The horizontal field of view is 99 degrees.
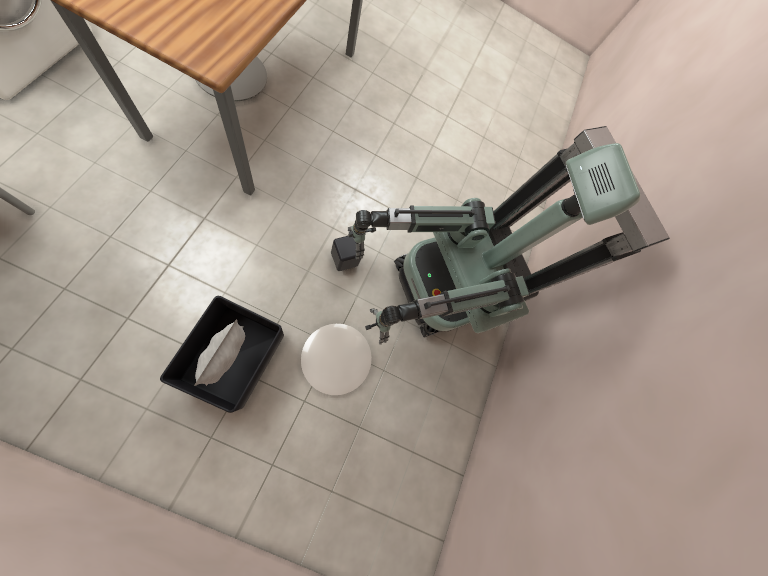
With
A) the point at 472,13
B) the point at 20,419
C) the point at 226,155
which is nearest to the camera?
the point at 20,419

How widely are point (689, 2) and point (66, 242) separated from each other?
3.51 metres

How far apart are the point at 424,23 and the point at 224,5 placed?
1915 mm

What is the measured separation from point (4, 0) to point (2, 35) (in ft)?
0.47

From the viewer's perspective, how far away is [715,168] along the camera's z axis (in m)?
1.16

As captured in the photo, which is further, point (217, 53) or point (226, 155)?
point (226, 155)

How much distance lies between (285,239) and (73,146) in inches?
45.02

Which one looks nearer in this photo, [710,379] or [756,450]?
[756,450]

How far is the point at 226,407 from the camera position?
1344 millimetres

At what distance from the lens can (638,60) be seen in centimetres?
206.5

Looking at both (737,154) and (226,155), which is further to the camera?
(226,155)

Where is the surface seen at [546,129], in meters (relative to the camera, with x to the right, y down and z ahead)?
(1.262, -1.231, 2.540)

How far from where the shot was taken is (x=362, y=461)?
1.58m

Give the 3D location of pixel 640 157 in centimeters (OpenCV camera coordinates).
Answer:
(124.1, -63.2, 158.2)

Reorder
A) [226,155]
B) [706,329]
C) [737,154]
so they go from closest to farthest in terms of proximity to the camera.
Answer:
[706,329], [737,154], [226,155]

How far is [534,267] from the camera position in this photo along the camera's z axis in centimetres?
203.2

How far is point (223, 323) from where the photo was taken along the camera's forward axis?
1.60 meters

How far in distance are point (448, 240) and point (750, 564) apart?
124.8 cm

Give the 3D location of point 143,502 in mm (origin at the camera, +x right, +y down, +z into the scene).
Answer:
(-978, 872, 1330)

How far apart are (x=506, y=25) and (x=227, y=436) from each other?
363.0 centimetres

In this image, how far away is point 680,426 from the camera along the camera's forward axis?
87.7 cm

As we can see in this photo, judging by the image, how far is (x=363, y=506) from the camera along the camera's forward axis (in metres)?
1.53

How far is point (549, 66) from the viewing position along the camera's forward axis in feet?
9.07
